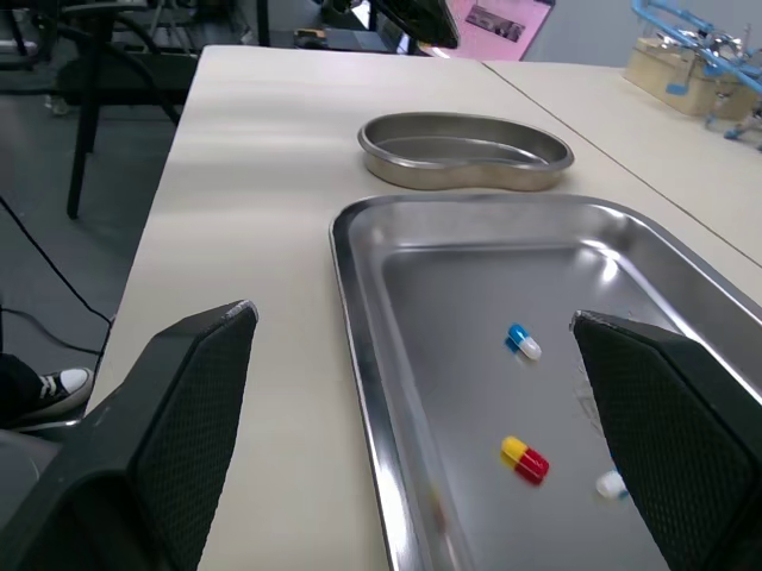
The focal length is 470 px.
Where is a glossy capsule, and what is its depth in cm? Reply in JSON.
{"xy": [522, 458], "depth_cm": 17.6}
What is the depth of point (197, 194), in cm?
31.5
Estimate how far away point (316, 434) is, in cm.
17.8
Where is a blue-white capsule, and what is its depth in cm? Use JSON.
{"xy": [522, 339], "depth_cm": 22.8}
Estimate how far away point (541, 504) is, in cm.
16.6
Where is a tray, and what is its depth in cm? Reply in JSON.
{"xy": [437, 273], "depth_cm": 26.9}
